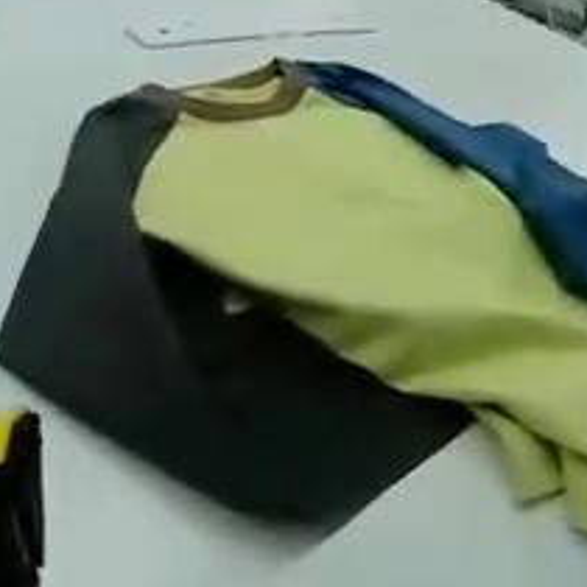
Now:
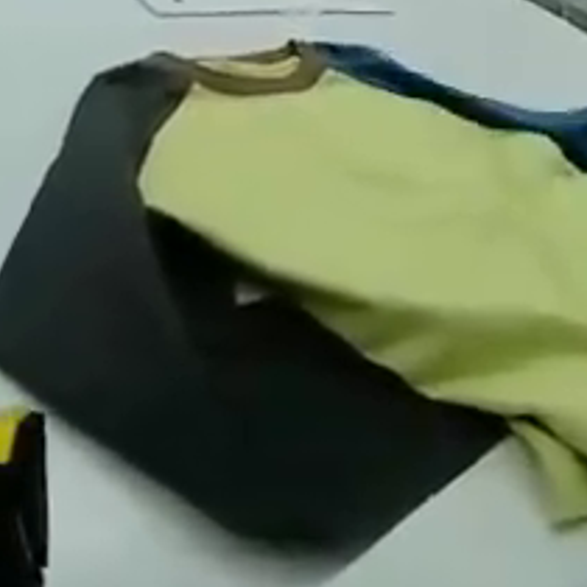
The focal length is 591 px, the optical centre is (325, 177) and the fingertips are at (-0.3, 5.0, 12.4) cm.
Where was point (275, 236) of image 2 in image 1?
[259, 252]
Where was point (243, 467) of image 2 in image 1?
[233, 456]
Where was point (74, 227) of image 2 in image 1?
[76, 253]
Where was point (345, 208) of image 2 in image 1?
[323, 224]
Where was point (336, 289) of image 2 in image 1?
[315, 297]
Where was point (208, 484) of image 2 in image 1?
[202, 471]
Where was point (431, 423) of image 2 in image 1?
[402, 413]
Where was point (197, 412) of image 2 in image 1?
[192, 411]
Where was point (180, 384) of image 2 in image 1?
[177, 387]
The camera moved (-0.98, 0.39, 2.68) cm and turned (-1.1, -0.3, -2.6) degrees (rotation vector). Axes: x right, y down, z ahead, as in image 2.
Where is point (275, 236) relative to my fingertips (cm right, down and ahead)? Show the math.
In image 1: (259, 252)
Lens distortion: small
Corrected for the turn = (259, 252) rotated by (1.1, 0.3, 2.6) degrees = (259, 237)
Shift in x = 259 − 275 = -16 px
Pixels from centre = 259 − 325 = -66 px
Depth = (focal length × move right − pixels from centre × move ahead) ÷ shift = (591 × (-0.98) − (-66) × 2.68) ÷ (-16) = (-579.18 − (-176.88)) ÷ (-16) = -402.3 ÷ (-16) = 25.1 cm
Right of the camera = (x − centre x) × depth ÷ focal length = (275 − 325) × 25.1 ÷ 591 = -2.1 cm
Down from the camera = (y − centre y) × depth ÷ focal length = (236 − 177) × 25.1 ÷ 591 = 2.5 cm
Offset = (right, down, depth) − fingertips = (-2.1, 2.5, 25.1) − (-0.3, 5.0, 12.4) = (-1.8, -2.5, 12.7) cm
If I closed now, would that point be between the fingertips? no
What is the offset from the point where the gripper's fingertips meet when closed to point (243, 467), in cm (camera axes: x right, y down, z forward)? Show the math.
In image 1: (233, 456)
Lens distortion: noticeable, but triangulation still works here
Corrected for the turn = (233, 456) rotated by (1.1, 0.3, 2.6) degrees = (225, 438)
Shift in y = 438 − 467 = -29 px
Pixels from centre = 438 − 177 = 261 px
Depth = (focal length × move down − pixels from centre × move ahead) ÷ shift = (591 × 0.39 − 261 × 2.68) ÷ (-29) = (230.49 − 699.48) ÷ (-29) = -468.99 ÷ (-29) = 16.2 cm
Right of the camera ≈ -2.5 cm
Down from the camera ≈ 8.8 cm
Offset = (right, down, depth) − fingertips = (-2.5, 8.8, 16.2) − (-0.3, 5.0, 12.4) = (-2.2, 3.8, 3.8) cm
If I closed now, would that point be between the fingertips? no
